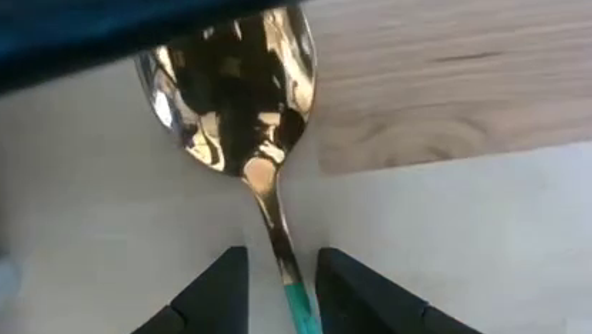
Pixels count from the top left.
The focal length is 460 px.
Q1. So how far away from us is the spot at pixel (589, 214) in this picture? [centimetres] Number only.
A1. 12.1

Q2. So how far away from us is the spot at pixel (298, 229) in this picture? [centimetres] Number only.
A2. 11.4

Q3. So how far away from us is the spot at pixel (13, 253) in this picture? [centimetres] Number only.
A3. 10.8

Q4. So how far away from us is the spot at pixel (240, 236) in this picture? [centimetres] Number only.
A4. 11.3

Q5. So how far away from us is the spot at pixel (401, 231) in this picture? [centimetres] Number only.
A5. 11.7

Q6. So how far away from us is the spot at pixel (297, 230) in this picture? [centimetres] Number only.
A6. 11.5

